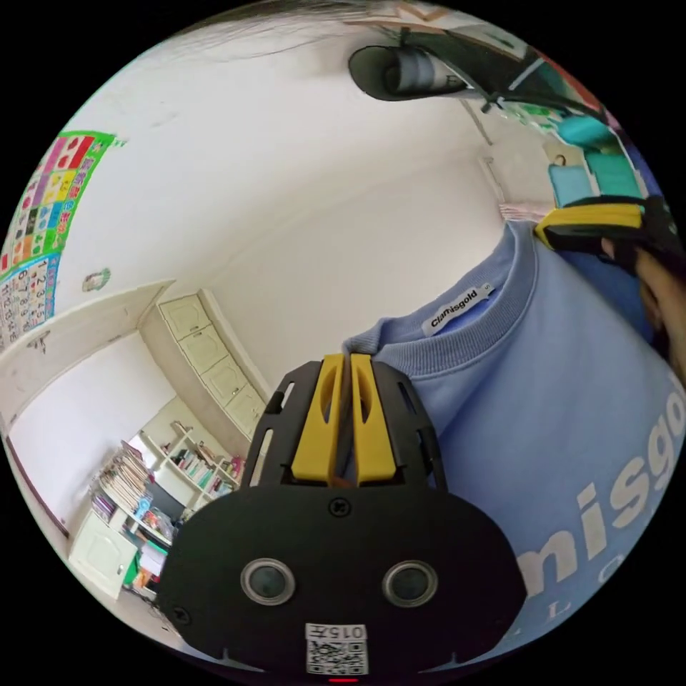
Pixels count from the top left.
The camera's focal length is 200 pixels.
**depth from camera for pixel (328, 507)**
About 1.8in

**For the log: distance between pixel (381, 471) and pixel (288, 496)?**
About 1.2in

**Say the depth of pixel (346, 501).**
About 1.9in

**Find the distance between pixel (328, 507) and pixel (346, 501).**
About 0.2in

**1.7in — is pixel (381, 471) closer than that to the camera? Write 1 for yes and 0 for no.**
0

**distance from camera to pixel (348, 523)?**
About 1.6in

